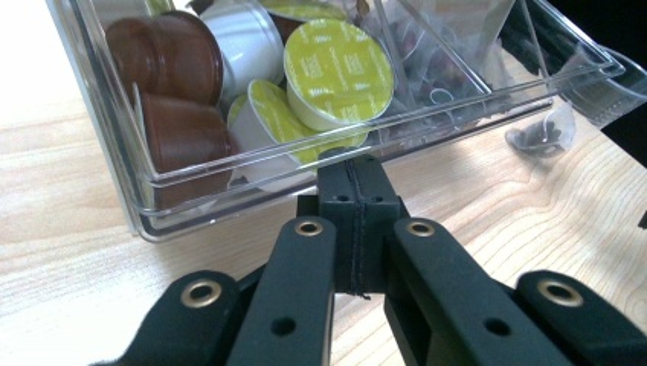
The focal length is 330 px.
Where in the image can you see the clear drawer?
(229, 179)

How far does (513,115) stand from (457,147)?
3.47 inches

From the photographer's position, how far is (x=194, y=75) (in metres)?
0.140

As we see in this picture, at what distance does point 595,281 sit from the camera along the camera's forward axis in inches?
9.82

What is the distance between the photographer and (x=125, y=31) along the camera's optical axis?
13.0 centimetres

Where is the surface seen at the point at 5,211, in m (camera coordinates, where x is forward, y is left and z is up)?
(0.164, 0.159, -0.014)

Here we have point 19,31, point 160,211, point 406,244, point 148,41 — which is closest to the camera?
point 406,244

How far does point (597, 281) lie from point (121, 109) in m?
0.324

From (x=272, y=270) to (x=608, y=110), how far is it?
31.1 centimetres

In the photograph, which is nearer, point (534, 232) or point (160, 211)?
point (160, 211)

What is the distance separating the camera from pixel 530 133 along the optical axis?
1.018 feet

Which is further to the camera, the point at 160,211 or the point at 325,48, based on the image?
the point at 325,48

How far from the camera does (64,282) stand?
154 millimetres

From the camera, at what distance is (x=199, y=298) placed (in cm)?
6.1

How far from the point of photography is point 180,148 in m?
0.114

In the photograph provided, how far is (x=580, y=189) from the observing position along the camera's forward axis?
31.2 cm

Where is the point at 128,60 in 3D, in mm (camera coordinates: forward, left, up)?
(127, 75, 48)

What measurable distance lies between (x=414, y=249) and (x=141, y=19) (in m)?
0.141
